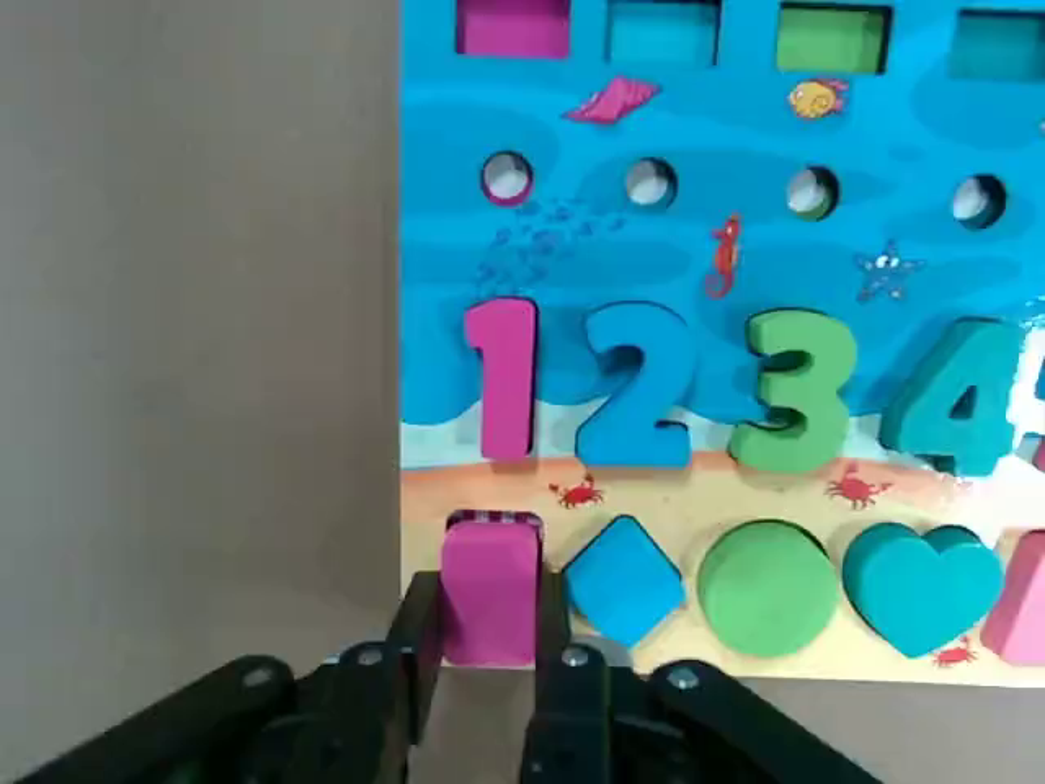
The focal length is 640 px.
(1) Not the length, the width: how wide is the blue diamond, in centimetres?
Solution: Somewhere near 2.6 cm.
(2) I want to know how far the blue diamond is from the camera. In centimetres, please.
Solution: Approximately 15.5 cm.
